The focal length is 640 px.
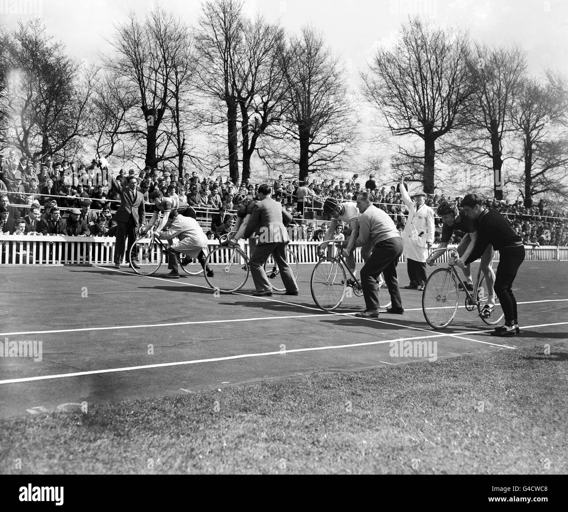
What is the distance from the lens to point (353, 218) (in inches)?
463

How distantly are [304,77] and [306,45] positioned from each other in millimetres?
1999

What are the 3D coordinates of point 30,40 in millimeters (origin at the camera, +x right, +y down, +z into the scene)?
(-11239, -9551, 28504)

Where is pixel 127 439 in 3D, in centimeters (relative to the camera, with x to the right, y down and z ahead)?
(-97, 114, 401)

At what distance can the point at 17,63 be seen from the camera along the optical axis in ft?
85.7

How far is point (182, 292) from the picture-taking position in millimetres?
12896

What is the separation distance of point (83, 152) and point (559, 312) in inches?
1186

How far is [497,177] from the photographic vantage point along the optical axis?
151 feet

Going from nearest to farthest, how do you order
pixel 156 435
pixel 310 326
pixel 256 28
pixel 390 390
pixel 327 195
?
pixel 156 435 → pixel 390 390 → pixel 310 326 → pixel 327 195 → pixel 256 28

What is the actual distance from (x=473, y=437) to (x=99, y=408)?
2.66m

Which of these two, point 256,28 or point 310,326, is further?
point 256,28

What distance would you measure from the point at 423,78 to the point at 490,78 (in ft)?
15.3

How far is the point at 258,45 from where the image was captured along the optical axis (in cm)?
3850

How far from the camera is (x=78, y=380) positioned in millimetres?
5611

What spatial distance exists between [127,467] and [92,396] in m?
1.69

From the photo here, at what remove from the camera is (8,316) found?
9.10 m

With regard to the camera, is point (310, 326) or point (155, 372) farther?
point (310, 326)

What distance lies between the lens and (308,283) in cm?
1596

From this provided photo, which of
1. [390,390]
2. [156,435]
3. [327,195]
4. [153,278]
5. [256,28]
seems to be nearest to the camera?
[156,435]

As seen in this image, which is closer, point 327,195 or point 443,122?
point 327,195

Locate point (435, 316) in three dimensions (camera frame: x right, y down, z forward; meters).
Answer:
(2.35, 0.95, 10.01)

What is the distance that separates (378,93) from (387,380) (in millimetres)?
39470

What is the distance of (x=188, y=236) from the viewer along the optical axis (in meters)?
14.6
